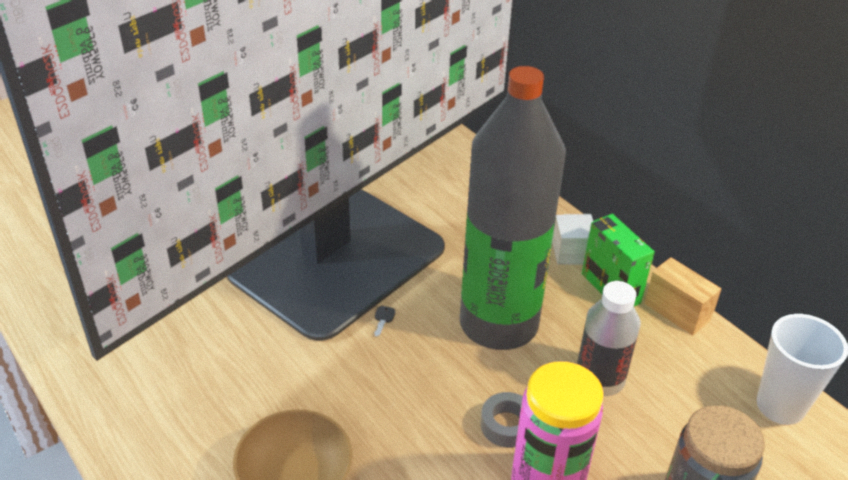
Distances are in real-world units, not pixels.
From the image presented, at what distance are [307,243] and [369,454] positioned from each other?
277 millimetres

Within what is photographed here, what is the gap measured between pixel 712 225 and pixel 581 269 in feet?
1.41

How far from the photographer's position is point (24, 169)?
1.20m

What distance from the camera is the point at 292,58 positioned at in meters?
0.86

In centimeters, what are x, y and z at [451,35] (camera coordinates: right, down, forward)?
(3.1, -23.1, 104.1)

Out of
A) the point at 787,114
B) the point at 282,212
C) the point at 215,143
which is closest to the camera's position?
the point at 215,143

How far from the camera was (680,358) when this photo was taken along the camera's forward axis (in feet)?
3.22

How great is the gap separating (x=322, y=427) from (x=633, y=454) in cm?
29.9

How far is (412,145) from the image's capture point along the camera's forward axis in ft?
3.56

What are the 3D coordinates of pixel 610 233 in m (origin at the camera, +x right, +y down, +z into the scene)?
(0.203, -0.007, 1.007)

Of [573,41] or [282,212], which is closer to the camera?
[282,212]

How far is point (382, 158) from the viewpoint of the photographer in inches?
41.28

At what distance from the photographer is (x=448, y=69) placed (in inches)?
42.06

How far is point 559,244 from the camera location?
1.07 m

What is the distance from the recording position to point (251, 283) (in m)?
1.04

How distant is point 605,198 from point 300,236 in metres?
0.68

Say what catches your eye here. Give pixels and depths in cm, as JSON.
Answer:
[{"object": "box", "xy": [616, 257], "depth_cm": 100.1}, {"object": "key", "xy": [383, 317], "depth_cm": 101.1}]
